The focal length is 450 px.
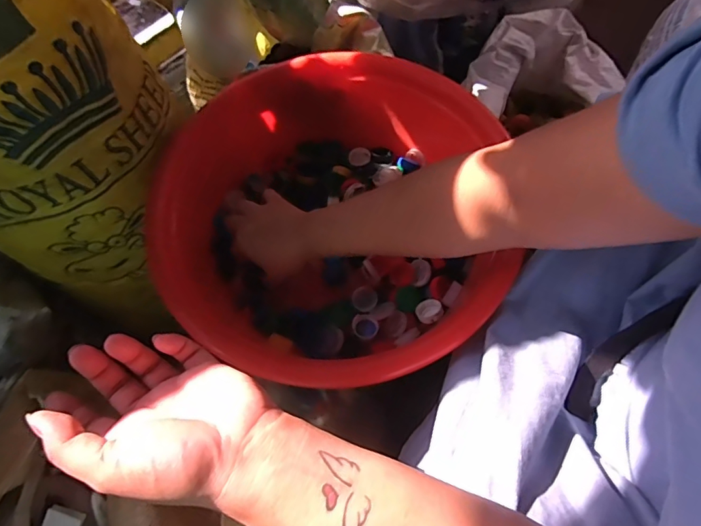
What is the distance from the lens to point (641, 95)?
23.7cm

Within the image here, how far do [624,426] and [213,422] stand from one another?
1.103 ft

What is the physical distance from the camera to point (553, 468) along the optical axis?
1.102 ft

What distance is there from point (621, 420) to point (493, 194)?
0.23 meters

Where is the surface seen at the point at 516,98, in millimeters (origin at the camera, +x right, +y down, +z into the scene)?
(322, -318, 872)

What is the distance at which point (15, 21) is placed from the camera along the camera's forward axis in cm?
34.1

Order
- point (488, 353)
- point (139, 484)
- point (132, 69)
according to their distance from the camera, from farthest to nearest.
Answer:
1. point (132, 69)
2. point (488, 353)
3. point (139, 484)

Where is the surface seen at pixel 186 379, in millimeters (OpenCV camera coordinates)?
(-98, 70, 270)

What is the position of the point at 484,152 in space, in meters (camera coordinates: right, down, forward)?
(0.102, -0.083, 0.341)

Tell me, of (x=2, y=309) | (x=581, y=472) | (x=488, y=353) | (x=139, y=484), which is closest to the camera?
(x=139, y=484)

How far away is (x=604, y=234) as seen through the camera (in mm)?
293

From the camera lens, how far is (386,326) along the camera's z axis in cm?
53.2

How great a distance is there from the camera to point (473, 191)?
1.118 feet

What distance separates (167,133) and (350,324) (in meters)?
0.31

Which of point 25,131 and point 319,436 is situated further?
point 25,131

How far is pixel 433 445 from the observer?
13.98 inches

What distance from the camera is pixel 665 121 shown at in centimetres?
21.9

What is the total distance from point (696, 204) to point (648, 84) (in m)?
0.07

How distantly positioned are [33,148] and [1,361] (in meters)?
0.30

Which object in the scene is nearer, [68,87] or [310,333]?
[68,87]

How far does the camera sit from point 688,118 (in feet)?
0.69

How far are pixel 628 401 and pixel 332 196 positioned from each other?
388 mm

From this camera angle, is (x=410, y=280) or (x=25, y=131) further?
(x=410, y=280)
